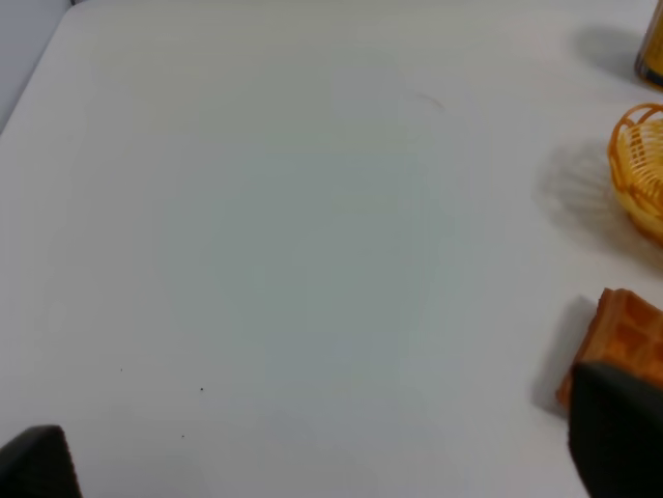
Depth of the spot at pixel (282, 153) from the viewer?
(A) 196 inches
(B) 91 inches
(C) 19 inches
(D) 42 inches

C

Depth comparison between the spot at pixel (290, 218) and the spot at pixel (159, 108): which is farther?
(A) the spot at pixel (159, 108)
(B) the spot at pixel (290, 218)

A

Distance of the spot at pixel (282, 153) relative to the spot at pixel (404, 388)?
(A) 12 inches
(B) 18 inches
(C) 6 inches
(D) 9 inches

D

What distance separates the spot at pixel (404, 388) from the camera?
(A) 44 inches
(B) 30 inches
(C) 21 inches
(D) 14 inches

D

